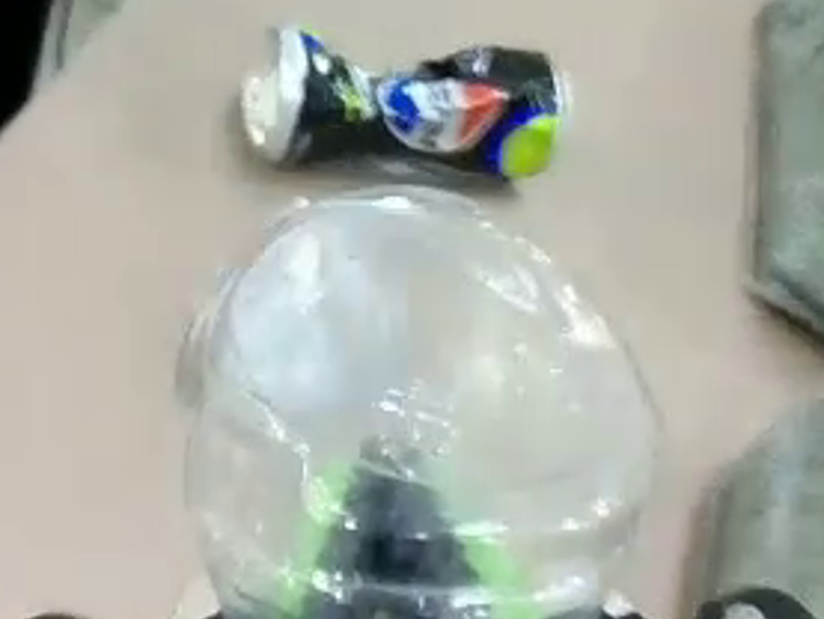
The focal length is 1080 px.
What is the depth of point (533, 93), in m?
0.39
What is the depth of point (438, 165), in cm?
40.5
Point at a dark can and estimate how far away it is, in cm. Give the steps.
Pixel: (480, 108)
Endpoints: (242, 93), (565, 115)
Size in pixels = √((565 - 242)² + (115 - 93)²) = 324 px
Real size ≈ 12.1 cm
Distance from the camera = focal length · real size / size in pixels = 1080 · 12.1 / 324 = 40.3 cm
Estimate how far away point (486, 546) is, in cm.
10.1
